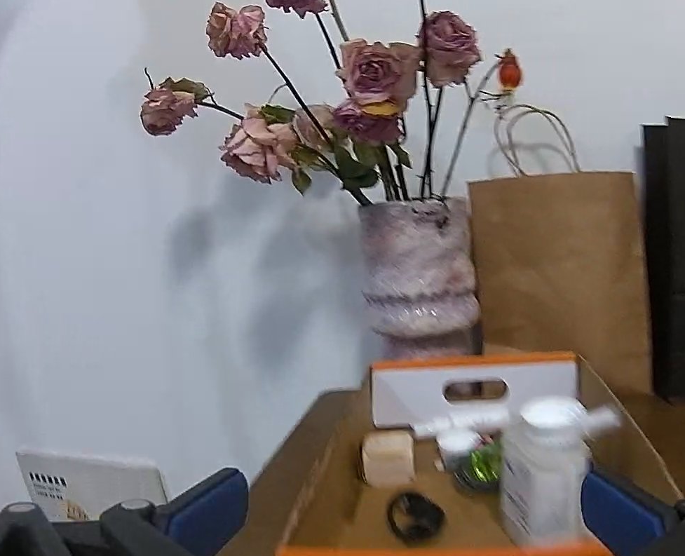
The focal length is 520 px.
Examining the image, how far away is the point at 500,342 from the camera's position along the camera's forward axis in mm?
619

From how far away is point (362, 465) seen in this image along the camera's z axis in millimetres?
446

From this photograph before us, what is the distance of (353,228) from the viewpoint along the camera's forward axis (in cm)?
70.9

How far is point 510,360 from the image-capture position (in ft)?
1.734

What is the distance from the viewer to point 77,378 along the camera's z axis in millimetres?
887

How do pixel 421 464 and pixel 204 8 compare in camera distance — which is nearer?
pixel 421 464

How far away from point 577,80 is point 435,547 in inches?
22.63

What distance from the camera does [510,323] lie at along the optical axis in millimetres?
610

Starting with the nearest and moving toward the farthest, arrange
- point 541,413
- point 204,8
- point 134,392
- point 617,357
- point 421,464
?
point 541,413 → point 421,464 → point 617,357 → point 204,8 → point 134,392

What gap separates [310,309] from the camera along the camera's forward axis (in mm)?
741

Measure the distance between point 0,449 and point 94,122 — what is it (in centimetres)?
78.1

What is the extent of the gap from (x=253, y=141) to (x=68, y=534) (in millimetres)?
436

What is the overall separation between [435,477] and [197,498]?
0.364m

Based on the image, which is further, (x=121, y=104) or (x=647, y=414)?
(x=121, y=104)

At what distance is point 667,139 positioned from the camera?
48.8 centimetres

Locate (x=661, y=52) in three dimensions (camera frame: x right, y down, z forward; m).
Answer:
(0.406, -0.318, 0.559)

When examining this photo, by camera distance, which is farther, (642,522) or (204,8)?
(204,8)

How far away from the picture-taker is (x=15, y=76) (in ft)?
2.773

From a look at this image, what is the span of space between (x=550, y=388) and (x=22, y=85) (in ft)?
3.435

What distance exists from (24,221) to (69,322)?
0.720 feet

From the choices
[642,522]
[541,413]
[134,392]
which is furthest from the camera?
[134,392]

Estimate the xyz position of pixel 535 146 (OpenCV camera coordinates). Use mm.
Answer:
(241, -174, 627)

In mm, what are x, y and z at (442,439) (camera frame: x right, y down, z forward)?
(91, 148, 462)
